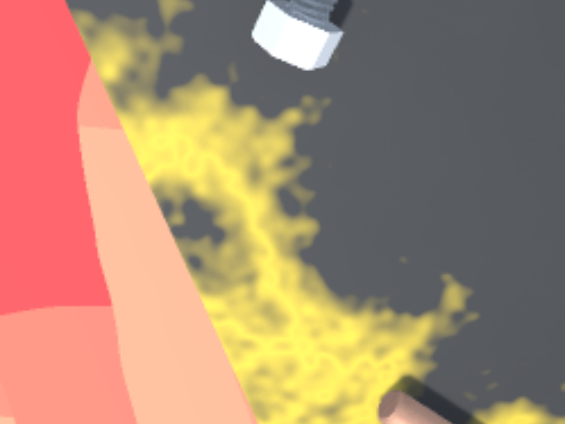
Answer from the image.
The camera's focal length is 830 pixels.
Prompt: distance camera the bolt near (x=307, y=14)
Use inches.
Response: Maybe 8 in.

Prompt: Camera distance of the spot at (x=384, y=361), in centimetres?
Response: Its depth is about 28 cm.

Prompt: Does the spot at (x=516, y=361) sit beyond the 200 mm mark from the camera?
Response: yes

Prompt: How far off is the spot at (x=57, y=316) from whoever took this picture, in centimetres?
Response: Somewhere near 26 cm.

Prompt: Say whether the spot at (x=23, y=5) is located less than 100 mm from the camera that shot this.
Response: no

